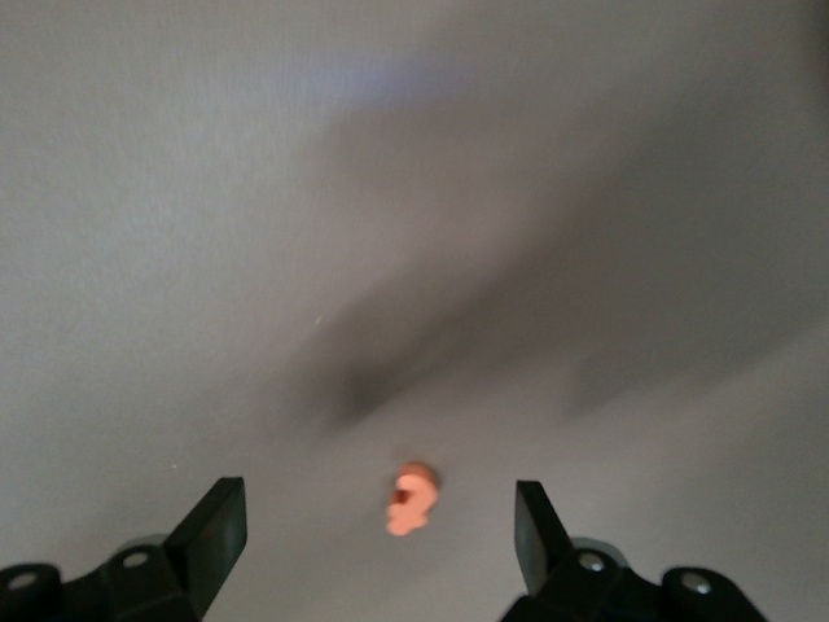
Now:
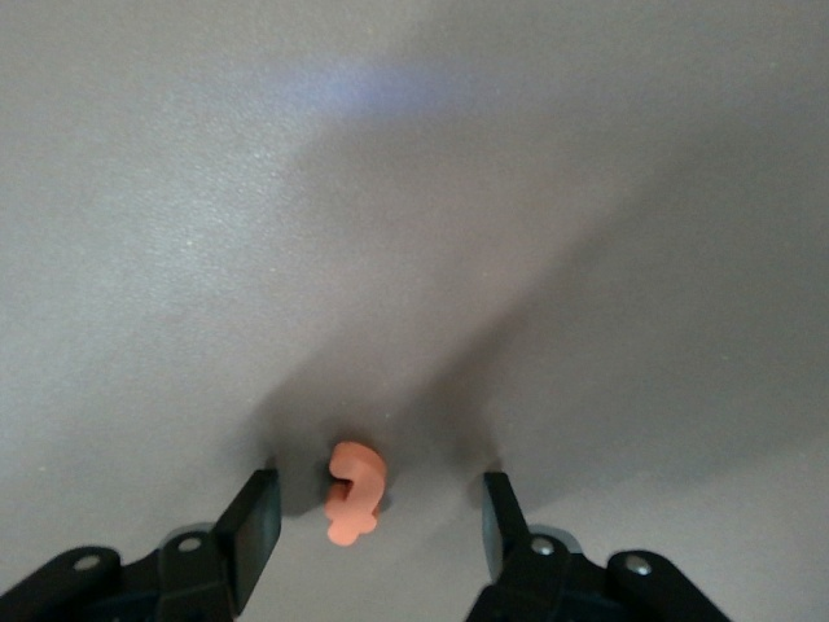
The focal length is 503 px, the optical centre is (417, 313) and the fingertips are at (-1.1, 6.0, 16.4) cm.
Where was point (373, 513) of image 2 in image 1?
[424, 512]
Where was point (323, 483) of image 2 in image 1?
[386, 492]
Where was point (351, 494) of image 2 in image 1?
[408, 497]
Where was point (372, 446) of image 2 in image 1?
[424, 465]
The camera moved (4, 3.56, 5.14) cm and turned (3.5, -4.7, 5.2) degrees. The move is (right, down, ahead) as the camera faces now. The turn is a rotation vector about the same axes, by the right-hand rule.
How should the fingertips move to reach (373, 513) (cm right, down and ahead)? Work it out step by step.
In image 1: (424, 512)
Lens distortion: small
With the camera's turn undone = (424, 512) rotated by (-3.5, 4.7, -5.2) degrees = (486, 546)
Shift in x = 486 - 373 = 113 px
Pixels from centre = 486 - 417 = 69 px
Depth = (focal length × move right - pixels from centre × move ahead) / shift = (503 × 4 - 69 × 5.14) / 113 = (2012 - 354.66) / 113 = 1657.34 / 113 = 14.7 cm
Right of the camera = (x - centre x) × depth / focal length = (373 - 417) × 14.7 / 503 = -1.3 cm
Down from the camera = (y - centre y) × depth / focal length = (513 - 313) × 14.7 / 503 = 5.8 cm
Offset = (right, down, depth) - fingertips = (-1.3, 5.8, 14.7) - (-1.1, 6.0, 16.4) = (-0.2, -0.2, -1.7) cm
Would closing now pinch that exact spot? yes
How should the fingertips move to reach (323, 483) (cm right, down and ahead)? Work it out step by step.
In image 1: (386, 492)
Lens distortion: small
With the camera's turn undone = (386, 492) rotated by (-3.5, 4.7, -5.2) degrees = (445, 528)
Shift in x = 445 - 323 = 122 px
Pixels from centre = 445 - 417 = 28 px
Depth = (focal length × move right - pixels from centre × move ahead) / shift = (503 × 4 - 28 × 5.14) / 122 = (2012 - 143.92) / 122 = 1868.08 / 122 = 15.3 cm
Right of the camera = (x - centre x) × depth / focal length = (323 - 417) × 15.3 / 503 = -2.9 cm
Down from the camera = (y - centre y) × depth / focal length = (483 - 313) × 15.3 / 503 = 5.2 cm
Offset = (right, down, depth) - fingertips = (-2.9, 5.2, 15.3) - (-1.1, 6.0, 16.4) = (-1.8, -0.8, -1.1) cm
Would closing now pinch that exact spot? yes
